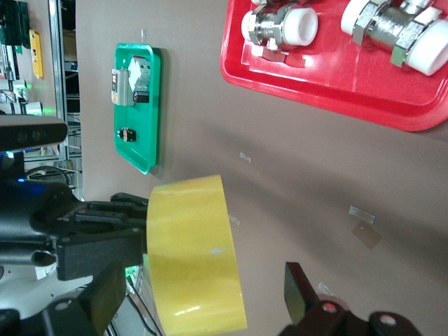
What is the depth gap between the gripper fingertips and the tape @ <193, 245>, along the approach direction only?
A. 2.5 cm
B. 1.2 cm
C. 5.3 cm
A. 2.5 cm
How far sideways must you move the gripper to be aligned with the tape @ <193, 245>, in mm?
left: 11 mm
